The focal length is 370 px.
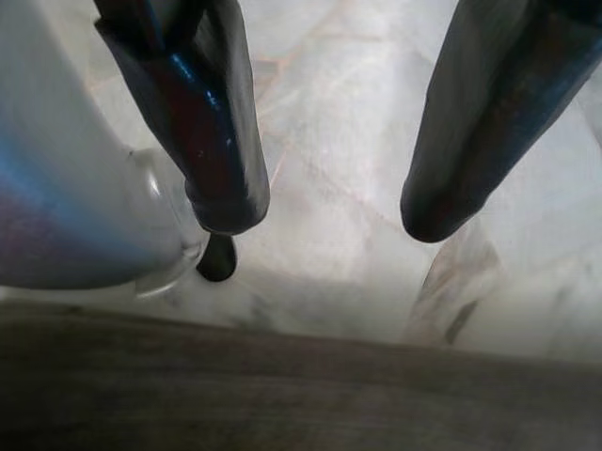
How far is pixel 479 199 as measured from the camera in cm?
7.7

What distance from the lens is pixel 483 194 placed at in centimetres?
7.5

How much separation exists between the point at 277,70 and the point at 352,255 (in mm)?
331

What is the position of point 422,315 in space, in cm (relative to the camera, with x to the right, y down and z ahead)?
(20.2, 14.6, 62.5)

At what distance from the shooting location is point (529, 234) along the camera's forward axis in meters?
0.667

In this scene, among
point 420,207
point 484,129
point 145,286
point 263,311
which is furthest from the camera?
point 263,311

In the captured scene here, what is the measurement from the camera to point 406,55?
2.120 feet

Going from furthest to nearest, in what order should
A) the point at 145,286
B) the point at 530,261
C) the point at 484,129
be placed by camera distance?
the point at 530,261 → the point at 145,286 → the point at 484,129

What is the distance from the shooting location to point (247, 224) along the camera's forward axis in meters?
0.092

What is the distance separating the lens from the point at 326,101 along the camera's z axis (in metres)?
0.622

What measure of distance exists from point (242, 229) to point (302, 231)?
0.512 m

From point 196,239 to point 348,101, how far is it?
42.6cm

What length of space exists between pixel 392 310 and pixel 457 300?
4.95 inches

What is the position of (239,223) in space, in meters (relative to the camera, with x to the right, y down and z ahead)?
(-0.015, -0.001, 0.089)

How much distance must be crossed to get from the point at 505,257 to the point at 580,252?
154 millimetres

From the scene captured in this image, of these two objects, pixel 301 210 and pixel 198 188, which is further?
pixel 301 210

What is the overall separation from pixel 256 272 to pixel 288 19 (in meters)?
0.428

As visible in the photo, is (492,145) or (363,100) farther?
(363,100)

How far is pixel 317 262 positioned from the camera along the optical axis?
1.977 ft

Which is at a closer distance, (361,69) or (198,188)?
(198,188)

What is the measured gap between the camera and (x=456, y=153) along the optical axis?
2.75 inches

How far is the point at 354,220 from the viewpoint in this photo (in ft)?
2.043

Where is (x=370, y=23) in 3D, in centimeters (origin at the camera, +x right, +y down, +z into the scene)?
(11.7, -35.8, 64.1)
